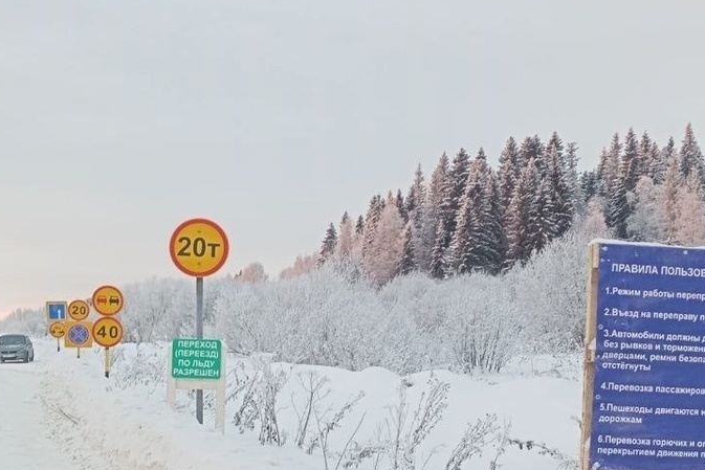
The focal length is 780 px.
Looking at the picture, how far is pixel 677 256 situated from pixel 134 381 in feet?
46.6

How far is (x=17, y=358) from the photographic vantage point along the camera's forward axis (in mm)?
36621

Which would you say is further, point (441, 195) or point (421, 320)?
point (441, 195)

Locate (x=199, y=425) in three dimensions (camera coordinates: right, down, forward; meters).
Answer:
(-1.91, 2.38, 9.51)

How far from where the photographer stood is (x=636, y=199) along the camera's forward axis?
76676mm

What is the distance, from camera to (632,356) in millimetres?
3837

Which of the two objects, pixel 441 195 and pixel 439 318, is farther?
pixel 441 195

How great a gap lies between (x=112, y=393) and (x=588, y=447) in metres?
11.4

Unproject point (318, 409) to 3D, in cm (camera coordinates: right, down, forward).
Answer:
(-52, 271, 1198)

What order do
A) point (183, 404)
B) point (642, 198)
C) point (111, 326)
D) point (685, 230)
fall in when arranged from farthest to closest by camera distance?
point (642, 198) → point (685, 230) → point (111, 326) → point (183, 404)

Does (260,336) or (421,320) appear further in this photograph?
(421,320)

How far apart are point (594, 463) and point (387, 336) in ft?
74.9

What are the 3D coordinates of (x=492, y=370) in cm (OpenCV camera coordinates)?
(469, 460, 2692)

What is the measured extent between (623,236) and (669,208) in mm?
6918

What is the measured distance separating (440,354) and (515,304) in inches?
193

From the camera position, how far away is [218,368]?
9.99 m

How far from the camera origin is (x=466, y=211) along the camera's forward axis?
64195 millimetres

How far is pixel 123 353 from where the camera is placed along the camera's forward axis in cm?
2438

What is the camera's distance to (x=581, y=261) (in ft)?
127

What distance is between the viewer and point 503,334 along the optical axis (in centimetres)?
2749

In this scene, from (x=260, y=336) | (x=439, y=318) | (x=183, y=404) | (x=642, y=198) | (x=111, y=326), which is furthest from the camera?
(x=642, y=198)

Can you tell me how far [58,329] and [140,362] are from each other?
16.7 m

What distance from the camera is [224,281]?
52663 mm
